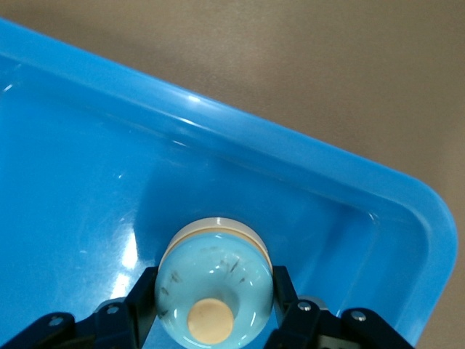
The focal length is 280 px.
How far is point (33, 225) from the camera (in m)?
0.155
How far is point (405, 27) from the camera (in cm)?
14.6
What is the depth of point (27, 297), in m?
0.161
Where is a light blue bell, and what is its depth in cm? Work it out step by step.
Location: (214, 287)
Edges: (155, 283), (272, 283)
Size in the image = 272 - 155 = 117 px
Real size ≈ 5.2 cm
Depth = focal length * real size / size in the image = 280 * 5.2 / 117 = 12.4 cm
